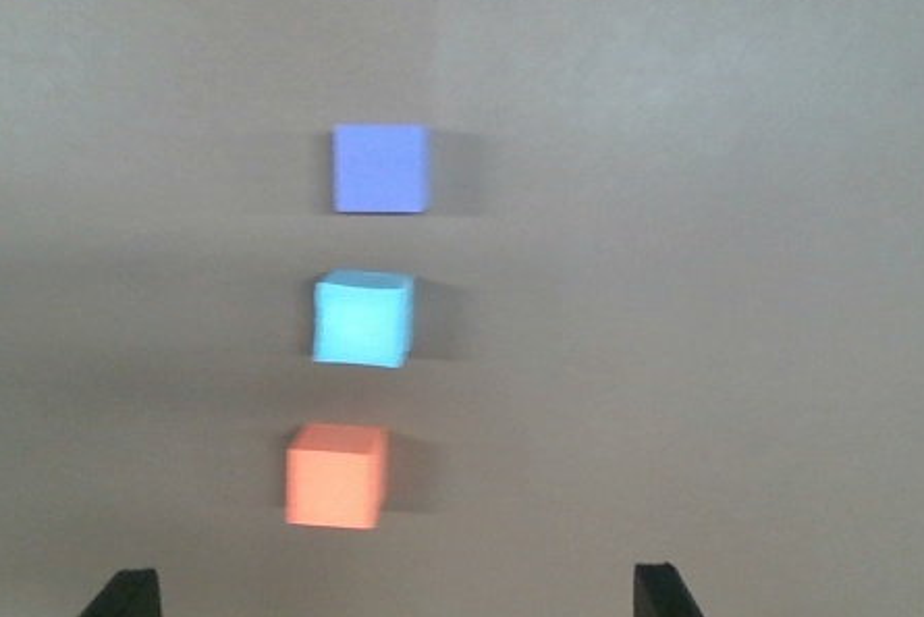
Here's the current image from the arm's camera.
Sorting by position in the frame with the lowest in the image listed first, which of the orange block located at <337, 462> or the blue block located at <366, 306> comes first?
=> the orange block
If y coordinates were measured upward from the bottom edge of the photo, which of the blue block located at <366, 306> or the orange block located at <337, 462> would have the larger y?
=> the blue block
